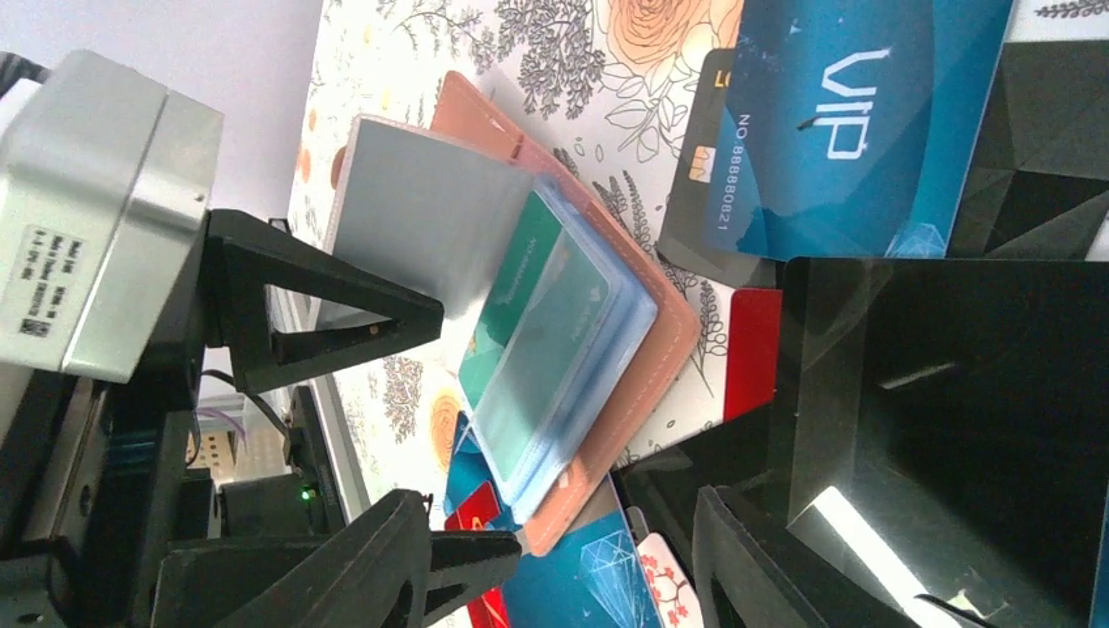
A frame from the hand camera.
[request] In terms of distance to the camera, which is greater: the black card @ (736, 268) or the blue VIP card @ (861, 72)?
[reply] The black card
[request] Quick one: is the red card @ (756, 301) under 3 cm wide? Reply YES or NO.
[reply] YES
[request] I need the length of the red card @ (756, 301). Report lengths in cm. A rough figure will do.
[reply] Approx. 3 cm
